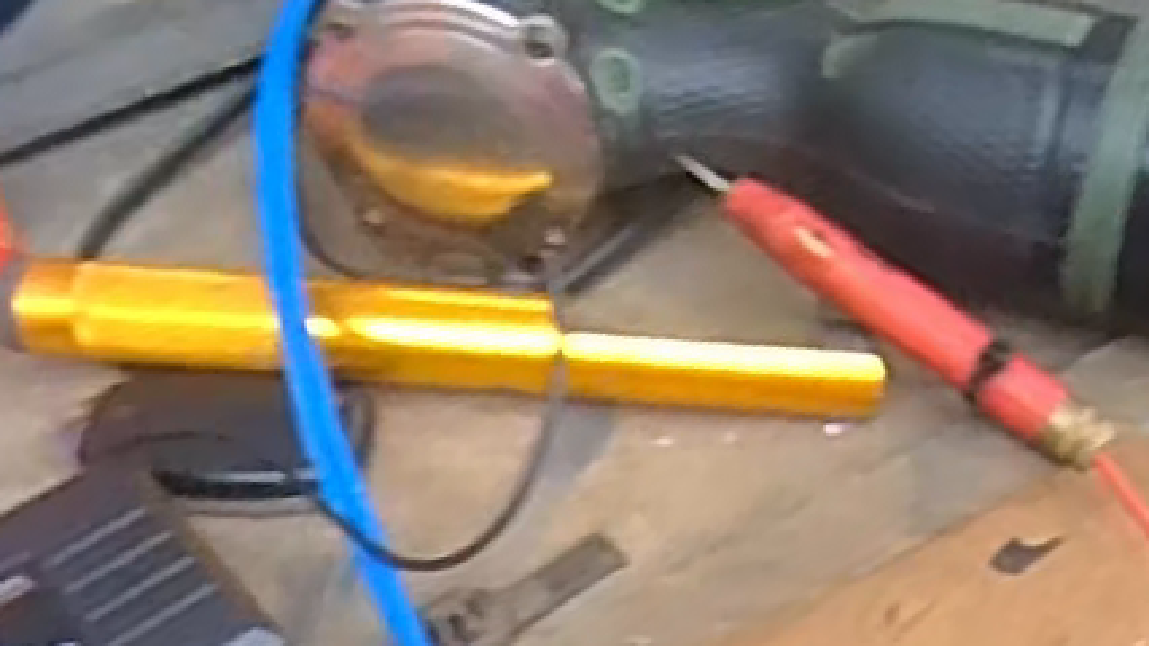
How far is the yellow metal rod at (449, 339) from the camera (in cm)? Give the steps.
Edge pixels: (9, 306), (889, 377)
Real size ≈ 16.6 cm
Size in the image = √((889 − 9)² + (377 − 306)²) = 883 px
Focal length ≈ 1640 px
Depth = focal length × real size / size in the image = 1640 × 16.6 / 883 = 30.8 cm
